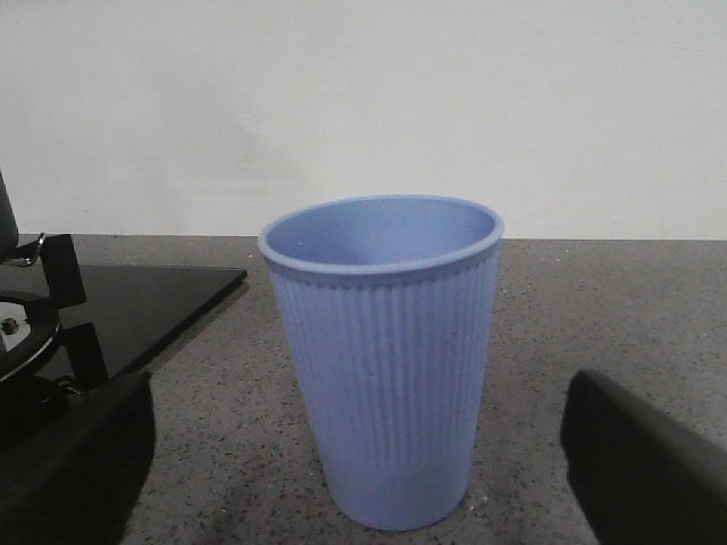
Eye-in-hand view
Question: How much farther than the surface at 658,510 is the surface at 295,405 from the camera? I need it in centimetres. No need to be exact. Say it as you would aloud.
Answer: twenty-one centimetres

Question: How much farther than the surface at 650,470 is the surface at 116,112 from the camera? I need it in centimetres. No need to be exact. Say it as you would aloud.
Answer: forty-seven centimetres

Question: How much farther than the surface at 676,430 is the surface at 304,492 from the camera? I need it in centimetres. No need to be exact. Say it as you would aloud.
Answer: fifteen centimetres

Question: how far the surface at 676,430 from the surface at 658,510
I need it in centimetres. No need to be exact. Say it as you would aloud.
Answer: one centimetre

